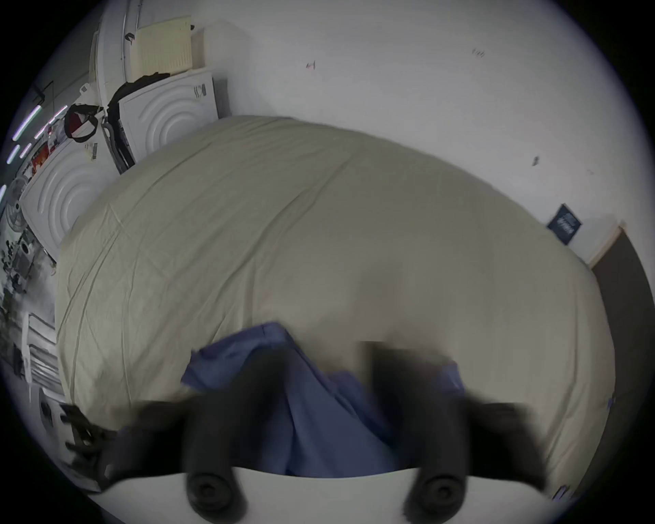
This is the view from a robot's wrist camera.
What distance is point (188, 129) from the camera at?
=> 0.701 meters
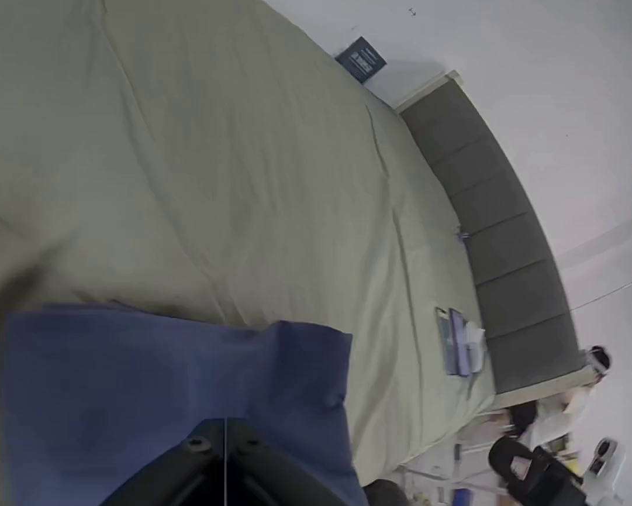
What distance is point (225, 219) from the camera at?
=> 0.278 meters
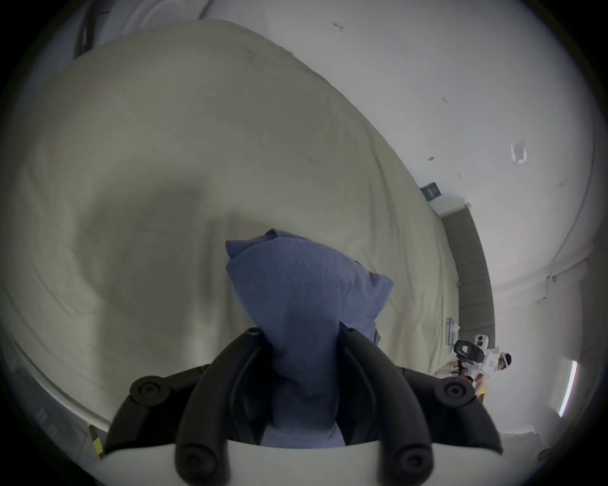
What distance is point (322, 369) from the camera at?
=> 0.078 meters
